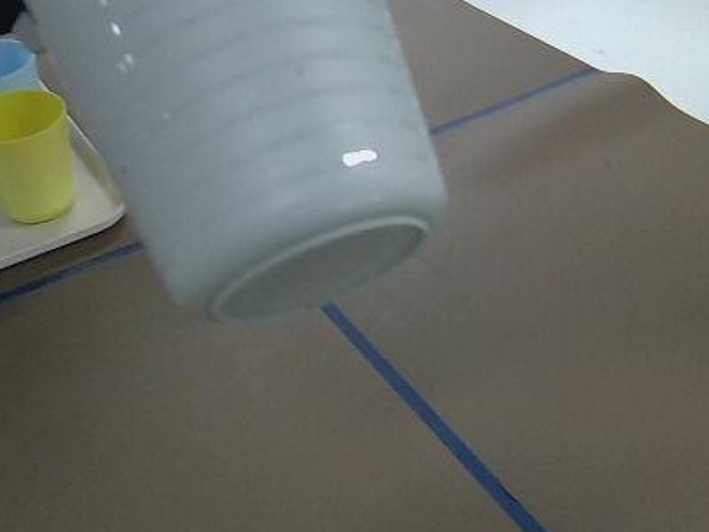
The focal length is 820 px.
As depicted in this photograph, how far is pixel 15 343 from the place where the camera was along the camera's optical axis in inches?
20.88

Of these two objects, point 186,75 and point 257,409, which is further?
point 257,409

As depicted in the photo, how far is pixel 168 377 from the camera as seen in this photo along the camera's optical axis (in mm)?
512

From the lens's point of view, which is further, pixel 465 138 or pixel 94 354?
pixel 465 138

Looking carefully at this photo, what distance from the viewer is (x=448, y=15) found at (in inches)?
35.66

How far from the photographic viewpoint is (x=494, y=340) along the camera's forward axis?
539 millimetres

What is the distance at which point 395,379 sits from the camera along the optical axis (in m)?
0.51

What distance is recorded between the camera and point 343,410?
19.46 inches

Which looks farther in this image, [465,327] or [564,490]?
[465,327]

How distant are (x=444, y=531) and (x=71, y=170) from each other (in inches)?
15.41

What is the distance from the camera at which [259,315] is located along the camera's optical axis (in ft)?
0.67

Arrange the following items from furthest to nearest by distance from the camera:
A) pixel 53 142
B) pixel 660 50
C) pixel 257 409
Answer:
pixel 660 50 > pixel 53 142 > pixel 257 409

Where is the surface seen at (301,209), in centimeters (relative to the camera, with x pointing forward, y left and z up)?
(16.7, 1.1, 1.2)

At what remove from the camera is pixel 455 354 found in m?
0.53

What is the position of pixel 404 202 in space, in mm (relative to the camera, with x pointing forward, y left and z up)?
(178, -11, 14)

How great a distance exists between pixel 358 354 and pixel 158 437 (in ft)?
0.44

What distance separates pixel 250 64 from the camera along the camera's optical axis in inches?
6.61

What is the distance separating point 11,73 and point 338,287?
0.53 meters

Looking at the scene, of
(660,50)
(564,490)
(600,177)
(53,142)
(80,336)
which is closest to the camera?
(564,490)

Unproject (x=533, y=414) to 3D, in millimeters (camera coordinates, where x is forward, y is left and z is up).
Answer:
(495, -104, -87)

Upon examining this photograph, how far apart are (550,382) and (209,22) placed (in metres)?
0.40

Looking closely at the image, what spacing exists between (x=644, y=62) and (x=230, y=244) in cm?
98.4

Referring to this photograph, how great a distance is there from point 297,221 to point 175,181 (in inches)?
1.11
